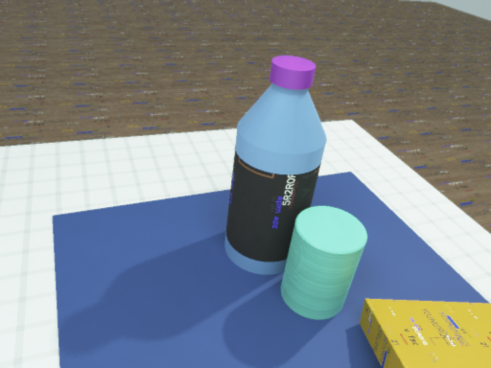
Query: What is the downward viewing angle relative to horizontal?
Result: 34 deg.
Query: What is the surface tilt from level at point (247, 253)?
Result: 90 deg.
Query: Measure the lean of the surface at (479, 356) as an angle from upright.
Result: 75 deg.
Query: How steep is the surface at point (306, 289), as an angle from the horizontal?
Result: 90 deg.
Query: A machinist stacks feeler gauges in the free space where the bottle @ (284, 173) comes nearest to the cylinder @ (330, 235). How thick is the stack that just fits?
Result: 0.5cm.
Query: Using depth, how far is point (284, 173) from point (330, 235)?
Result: 5.4cm.
